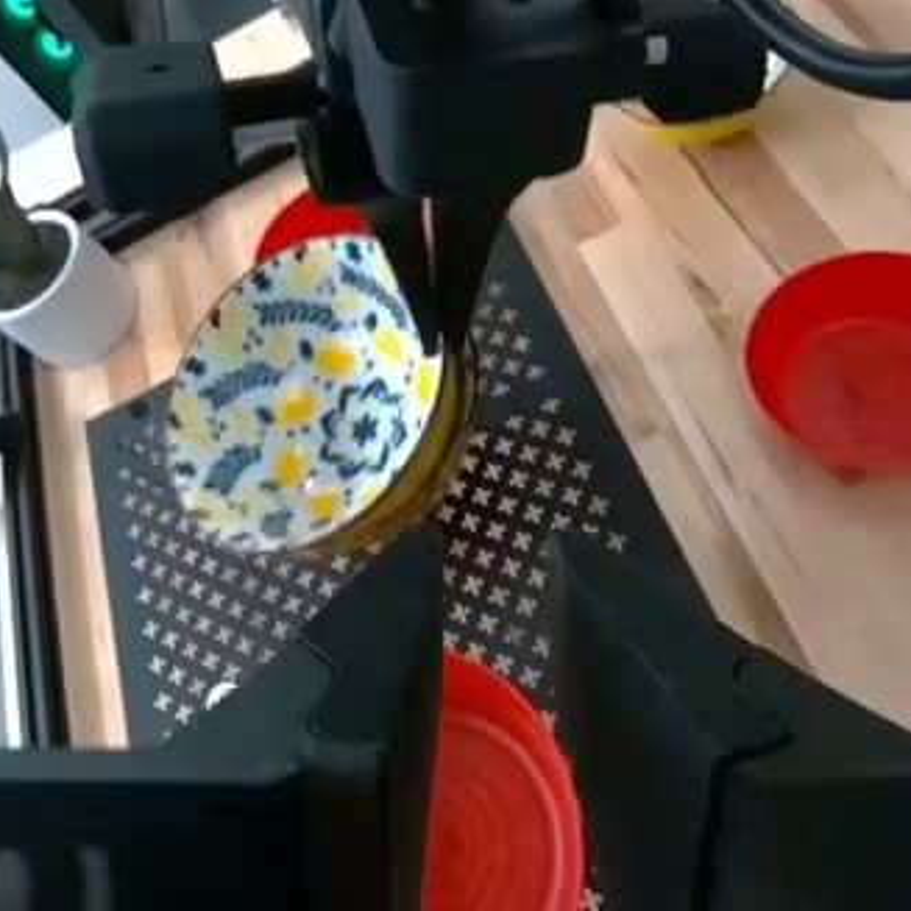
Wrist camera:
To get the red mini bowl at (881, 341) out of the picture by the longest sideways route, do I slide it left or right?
left
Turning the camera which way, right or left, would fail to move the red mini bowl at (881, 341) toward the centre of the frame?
left
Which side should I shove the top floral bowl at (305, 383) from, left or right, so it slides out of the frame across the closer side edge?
right
